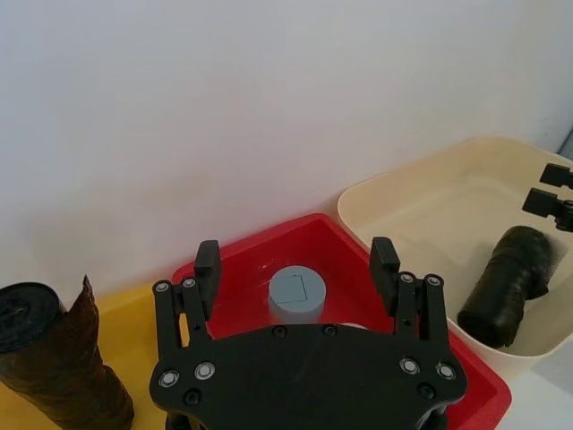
The Euclidean distance from the surface at 519,75 to the surface at 72,113 measures 0.58 meters.
The z-distance from the camera to the surface at 377,169 is 0.45 meters.
Between the surface at 105,262 and the surface at 81,18, the one closer to the camera is the surface at 81,18.
From where the picture was taken, the surface at 519,75 is about 0.51 meters away.
In camera coordinates, the surface at 72,113 has a depth of 0.23 meters.
The surface at 338,279 lies at roughly 0.40 meters from the camera.
